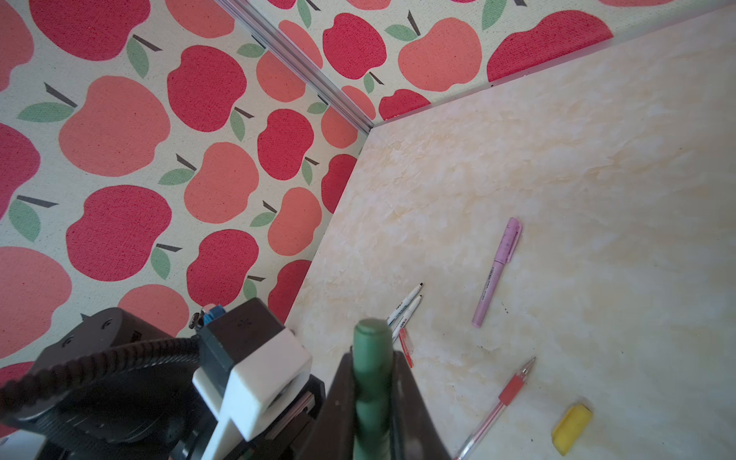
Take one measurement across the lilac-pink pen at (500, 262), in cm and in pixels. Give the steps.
Physical span ≈ 13.6 cm
Edges: (476, 327), (517, 220)
Apparent span = √((517 − 476)² + (327 − 220)²) = 115 px
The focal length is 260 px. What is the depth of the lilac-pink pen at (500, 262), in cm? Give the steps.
Distance from the camera = focal length × physical span / apparent span = 260 × 13.6 / 115 = 30.7 cm
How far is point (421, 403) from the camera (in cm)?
6.6
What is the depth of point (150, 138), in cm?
53.5
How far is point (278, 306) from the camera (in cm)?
71.7
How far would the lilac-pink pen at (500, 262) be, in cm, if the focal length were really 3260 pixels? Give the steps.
Distance from the camera = focal length × physical span / apparent span = 3260 × 13.6 / 115 = 385.5 cm
